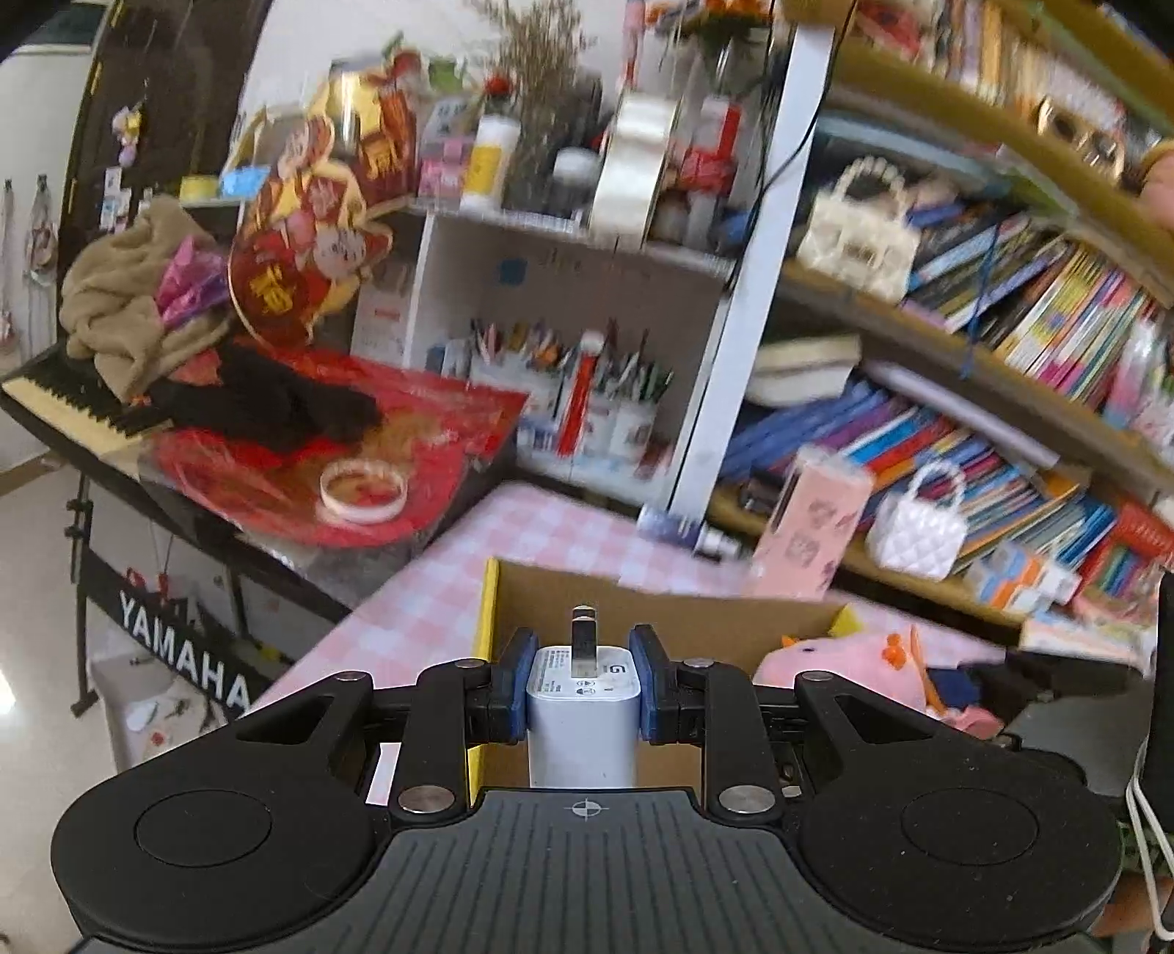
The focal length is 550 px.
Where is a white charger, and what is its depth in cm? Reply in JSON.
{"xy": [585, 687], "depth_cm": 10.6}
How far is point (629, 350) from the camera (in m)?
0.78
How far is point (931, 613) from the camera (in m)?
0.59
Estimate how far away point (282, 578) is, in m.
0.38
